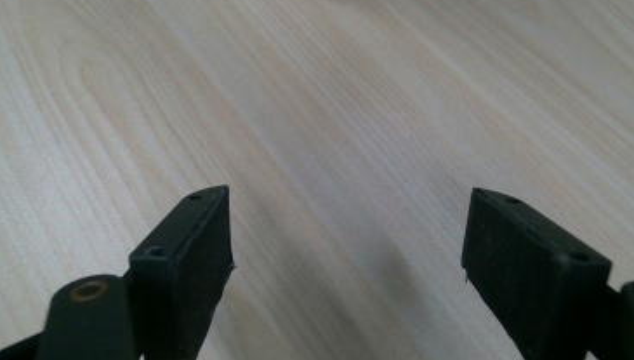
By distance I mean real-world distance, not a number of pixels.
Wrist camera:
**Question:** How far is it from point <558, 26> over to point <254, 16>?
**Answer:** 13.4 centimetres

**Question:** How far is it from point <551, 359> over to point <341, 235>?
**Answer:** 7.3 centimetres

**Question:** How far is it from point <619, 16> over to point <301, 150>?
**Answer:** 16.0 centimetres

**Question:** What's the range from the camera to point <254, 16>?
**Answer:** 15.9 centimetres

